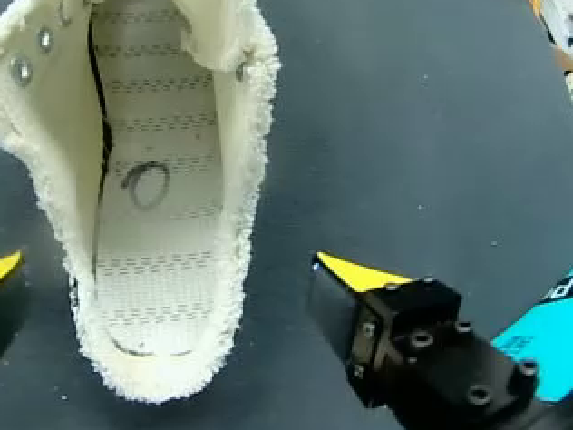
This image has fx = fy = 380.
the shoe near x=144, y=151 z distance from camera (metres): 0.178
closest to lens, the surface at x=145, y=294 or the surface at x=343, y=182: surface at x=145, y=294
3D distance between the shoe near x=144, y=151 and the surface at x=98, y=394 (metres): 0.128
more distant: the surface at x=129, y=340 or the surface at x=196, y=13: surface at x=129, y=340
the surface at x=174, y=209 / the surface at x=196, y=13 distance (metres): 0.092
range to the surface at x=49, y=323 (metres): 0.158
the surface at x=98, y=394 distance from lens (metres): 0.160
